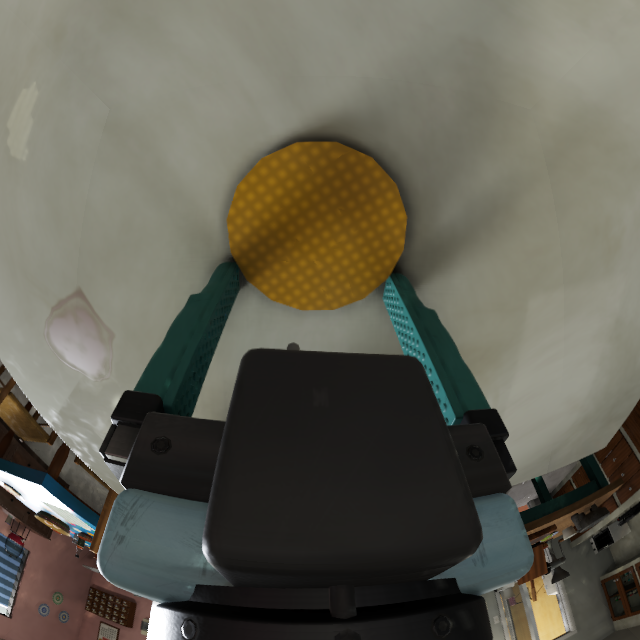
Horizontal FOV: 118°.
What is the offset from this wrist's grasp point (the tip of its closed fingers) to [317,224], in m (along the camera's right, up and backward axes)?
(0.003, 0.025, 0.022)

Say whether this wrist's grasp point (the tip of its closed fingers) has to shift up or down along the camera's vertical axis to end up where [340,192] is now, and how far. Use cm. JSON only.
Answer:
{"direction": "up", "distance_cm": 3.8}

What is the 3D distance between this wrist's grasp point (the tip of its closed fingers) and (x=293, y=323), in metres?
0.030

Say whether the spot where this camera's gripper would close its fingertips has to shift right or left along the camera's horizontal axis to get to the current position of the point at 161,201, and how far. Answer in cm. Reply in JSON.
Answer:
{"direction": "left", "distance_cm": 7.8}

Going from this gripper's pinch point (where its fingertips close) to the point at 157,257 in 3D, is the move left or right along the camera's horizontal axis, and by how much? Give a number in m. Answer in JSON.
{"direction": "left", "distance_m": 0.087}

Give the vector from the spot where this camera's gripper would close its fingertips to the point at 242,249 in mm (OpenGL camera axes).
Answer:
(-35, 14, 17)

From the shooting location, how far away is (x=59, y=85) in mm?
92

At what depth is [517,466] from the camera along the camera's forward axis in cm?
31.3

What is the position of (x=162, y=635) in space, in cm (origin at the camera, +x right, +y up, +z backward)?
(-2.3, -4.6, -2.4)

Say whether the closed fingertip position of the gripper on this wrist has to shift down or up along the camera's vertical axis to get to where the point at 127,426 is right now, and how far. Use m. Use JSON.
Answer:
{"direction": "down", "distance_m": 0.048}

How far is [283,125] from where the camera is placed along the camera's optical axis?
0.123 metres

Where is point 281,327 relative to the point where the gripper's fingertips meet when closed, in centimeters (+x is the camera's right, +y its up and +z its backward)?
(-1.9, -2.6, -1.6)

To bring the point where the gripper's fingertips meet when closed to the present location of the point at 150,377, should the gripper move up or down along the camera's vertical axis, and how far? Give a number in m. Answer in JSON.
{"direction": "down", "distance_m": 0.039}

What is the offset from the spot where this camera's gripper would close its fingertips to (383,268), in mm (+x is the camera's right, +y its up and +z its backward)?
(37, 6, 9)

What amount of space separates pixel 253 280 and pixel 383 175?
0.084m

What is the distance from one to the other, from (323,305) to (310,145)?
3.30 inches

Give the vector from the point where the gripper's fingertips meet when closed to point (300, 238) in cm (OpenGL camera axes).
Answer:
(-0.6, 1.8, 1.9)

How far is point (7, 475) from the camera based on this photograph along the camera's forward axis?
0.903 meters

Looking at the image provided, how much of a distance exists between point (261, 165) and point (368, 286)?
0.083 m

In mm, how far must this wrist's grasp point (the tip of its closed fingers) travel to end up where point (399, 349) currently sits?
74
